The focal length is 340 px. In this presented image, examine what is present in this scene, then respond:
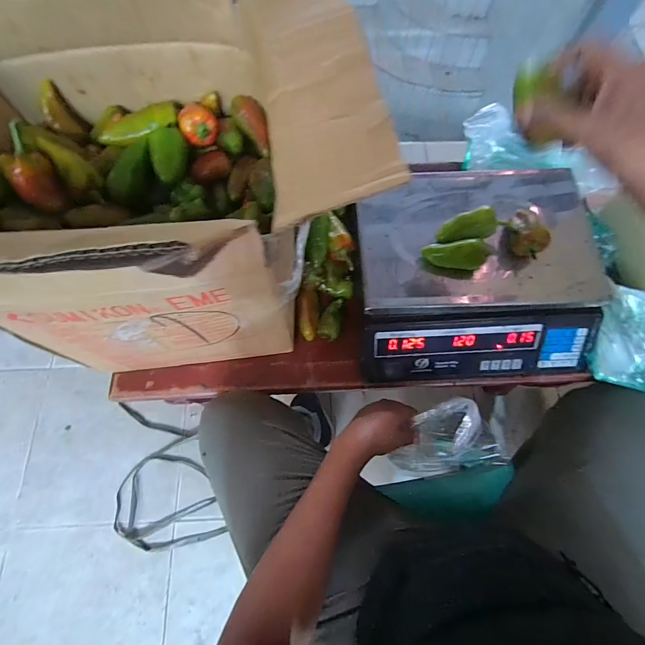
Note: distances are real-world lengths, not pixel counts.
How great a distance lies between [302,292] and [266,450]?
23.1 centimetres

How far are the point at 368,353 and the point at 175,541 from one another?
0.719 m

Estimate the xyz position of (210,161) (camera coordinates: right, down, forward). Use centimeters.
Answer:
(-14.8, -21.1, 44.6)

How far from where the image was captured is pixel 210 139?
433 mm

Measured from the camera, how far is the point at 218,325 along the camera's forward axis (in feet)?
1.305

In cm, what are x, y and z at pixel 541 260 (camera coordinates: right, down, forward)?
(30.4, -8.6, 47.1)

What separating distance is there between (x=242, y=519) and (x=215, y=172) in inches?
17.11

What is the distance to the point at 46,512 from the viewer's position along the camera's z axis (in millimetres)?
844

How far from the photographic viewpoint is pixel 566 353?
0.502 metres

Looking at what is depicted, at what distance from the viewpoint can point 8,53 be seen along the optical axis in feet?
1.286

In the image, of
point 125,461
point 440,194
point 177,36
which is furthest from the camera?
point 125,461

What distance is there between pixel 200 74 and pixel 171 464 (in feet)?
2.753

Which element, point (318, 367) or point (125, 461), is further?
point (125, 461)

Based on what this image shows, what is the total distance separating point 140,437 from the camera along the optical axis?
3.160 feet

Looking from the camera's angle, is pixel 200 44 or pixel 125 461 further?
pixel 125 461

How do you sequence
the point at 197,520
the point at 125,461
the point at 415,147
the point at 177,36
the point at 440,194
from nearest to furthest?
the point at 177,36 < the point at 440,194 < the point at 197,520 < the point at 125,461 < the point at 415,147

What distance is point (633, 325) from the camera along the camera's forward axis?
0.484m

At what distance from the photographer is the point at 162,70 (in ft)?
1.427

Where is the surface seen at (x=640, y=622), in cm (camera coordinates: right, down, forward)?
(33.2, 31.4, 35.5)

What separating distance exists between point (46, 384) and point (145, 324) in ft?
2.676

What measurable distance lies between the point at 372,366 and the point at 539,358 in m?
0.250

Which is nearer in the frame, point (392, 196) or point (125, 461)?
point (392, 196)

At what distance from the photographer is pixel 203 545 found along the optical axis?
2.648ft
